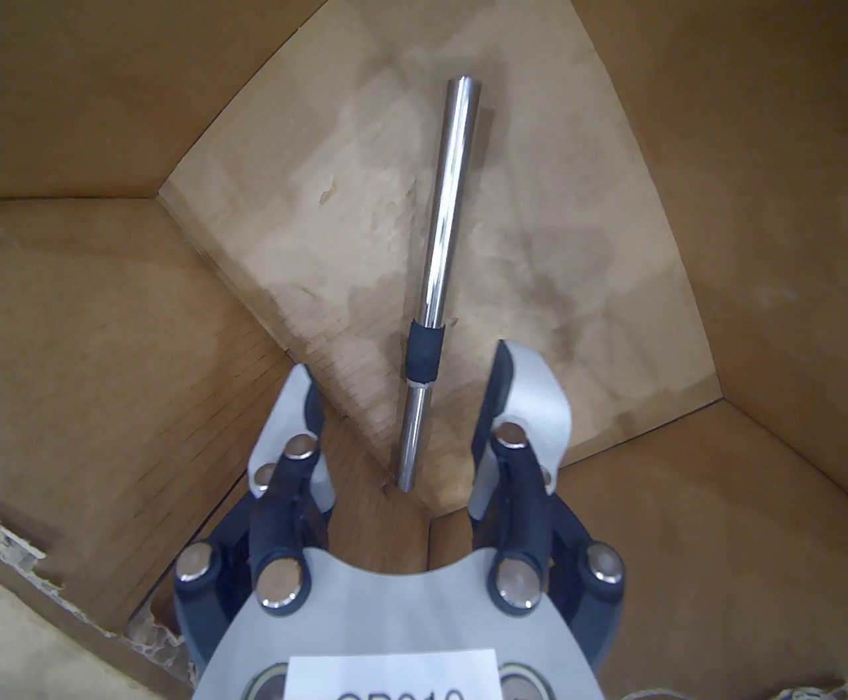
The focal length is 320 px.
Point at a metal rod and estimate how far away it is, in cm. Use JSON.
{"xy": [446, 232], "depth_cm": 14.5}
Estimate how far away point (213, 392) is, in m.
0.151
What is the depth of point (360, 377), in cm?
21.0
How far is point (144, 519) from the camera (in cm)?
10.5
